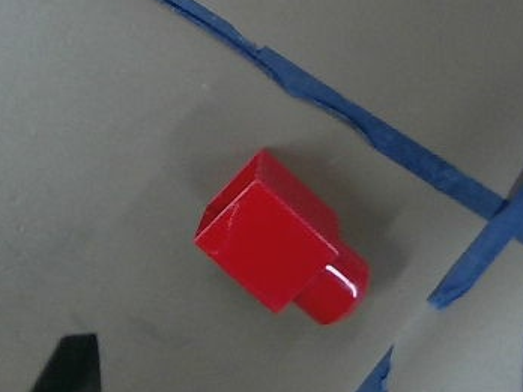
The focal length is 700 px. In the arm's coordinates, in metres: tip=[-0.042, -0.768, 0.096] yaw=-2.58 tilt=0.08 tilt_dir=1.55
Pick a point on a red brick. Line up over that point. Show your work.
Red brick: pixel (281, 238)
Going straight down, the gripper lands at: (304, 252)
Offset right in the image: about -0.007 m
Offset up in the image: about 0.004 m
Image right, in the arm's axes = (cos(yaw), sin(yaw)) = (cos(-2.58), sin(-2.58)) = (-0.846, -0.533)
Image up, in the arm's axes = (-sin(yaw), cos(yaw)) = (0.533, -0.846)
Move = offset right * image right + offset up * image up = -0.007 * (-0.846, -0.533) + 0.004 * (0.533, -0.846) = (0.008, 0.000) m
Goal = tip + move = (-0.042, -0.768) + (0.008, 0.000) = (-0.034, -0.768) m
Distance to move = sqrt(0.008^2 + 0.000^2) = 0.008 m
Lined up before the move (within 0.02 m)? 0.008 < 0.02, so yes
